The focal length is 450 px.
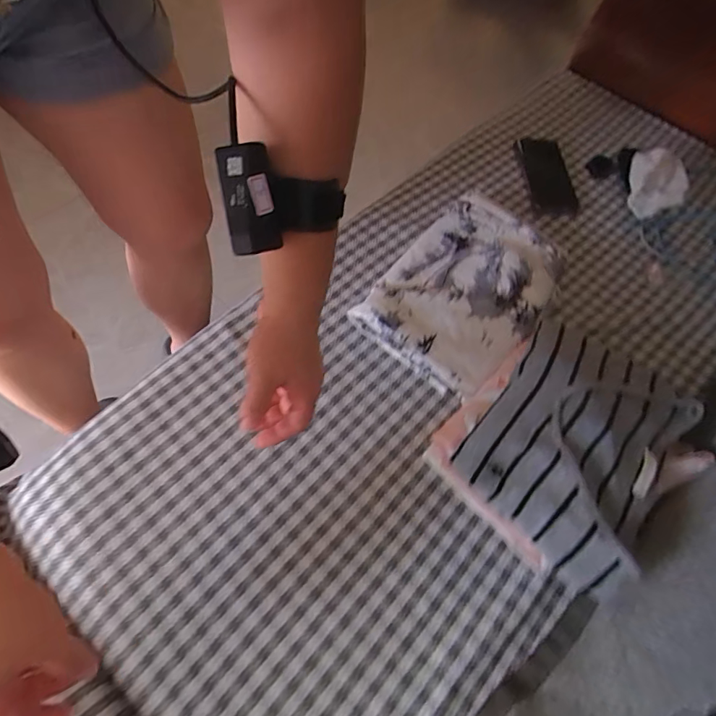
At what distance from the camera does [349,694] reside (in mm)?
401

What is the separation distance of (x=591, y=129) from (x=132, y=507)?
967 millimetres

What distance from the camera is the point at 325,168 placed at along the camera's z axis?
32.4 cm

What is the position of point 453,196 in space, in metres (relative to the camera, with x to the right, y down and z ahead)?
(0.152, -0.258, 0.722)

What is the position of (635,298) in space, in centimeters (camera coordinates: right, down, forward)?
(39.4, -8.5, 64.4)

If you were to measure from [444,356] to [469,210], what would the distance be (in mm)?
250

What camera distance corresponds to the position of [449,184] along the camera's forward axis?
29.14 inches

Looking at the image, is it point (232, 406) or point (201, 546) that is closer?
point (201, 546)

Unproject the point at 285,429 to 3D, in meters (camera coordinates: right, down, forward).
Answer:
(-0.066, 0.064, 0.409)

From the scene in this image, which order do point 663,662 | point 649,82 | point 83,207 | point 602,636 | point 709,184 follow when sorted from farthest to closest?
point 83,207, point 649,82, point 709,184, point 602,636, point 663,662

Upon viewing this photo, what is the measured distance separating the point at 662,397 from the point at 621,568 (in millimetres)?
200

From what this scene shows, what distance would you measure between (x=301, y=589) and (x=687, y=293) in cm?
64.6

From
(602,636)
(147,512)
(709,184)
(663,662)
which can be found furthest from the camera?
(709,184)

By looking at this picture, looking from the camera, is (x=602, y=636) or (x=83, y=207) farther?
(x=83, y=207)

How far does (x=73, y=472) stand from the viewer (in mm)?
472

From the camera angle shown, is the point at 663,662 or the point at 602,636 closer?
the point at 663,662

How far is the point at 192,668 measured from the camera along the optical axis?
0.40 meters

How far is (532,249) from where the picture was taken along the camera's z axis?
0.65m

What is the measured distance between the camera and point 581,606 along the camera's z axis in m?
0.43

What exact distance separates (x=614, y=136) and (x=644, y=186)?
0.17 m

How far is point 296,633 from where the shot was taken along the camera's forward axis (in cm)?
42.2

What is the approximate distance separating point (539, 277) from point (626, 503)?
12.11 inches

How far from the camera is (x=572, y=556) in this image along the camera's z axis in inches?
16.42
